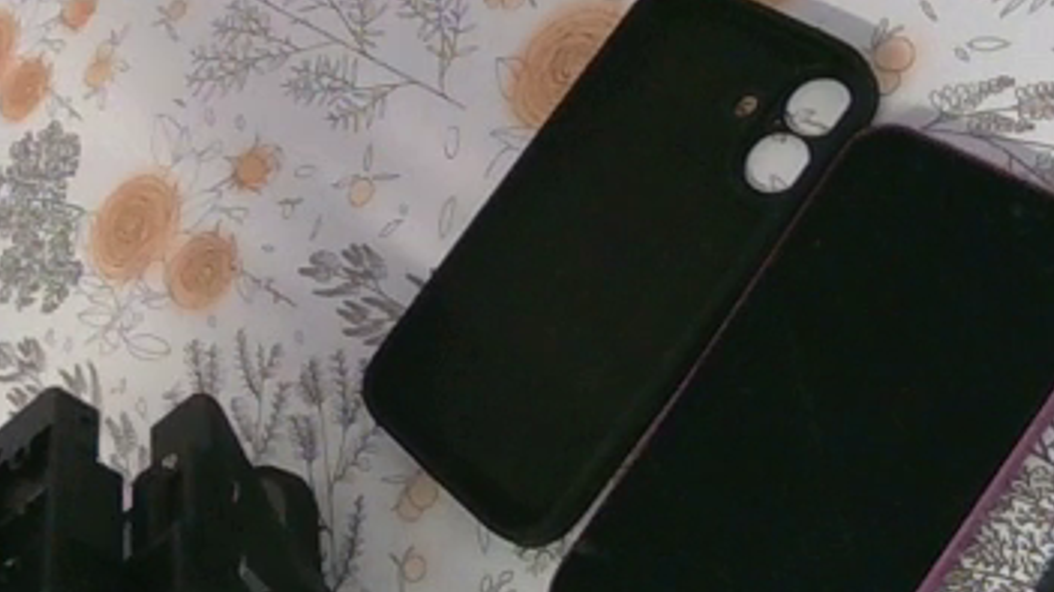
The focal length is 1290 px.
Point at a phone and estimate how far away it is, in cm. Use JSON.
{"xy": [809, 485], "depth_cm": 28.8}
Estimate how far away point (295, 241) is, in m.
0.414
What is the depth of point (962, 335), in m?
0.281
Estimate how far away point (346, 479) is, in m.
0.367
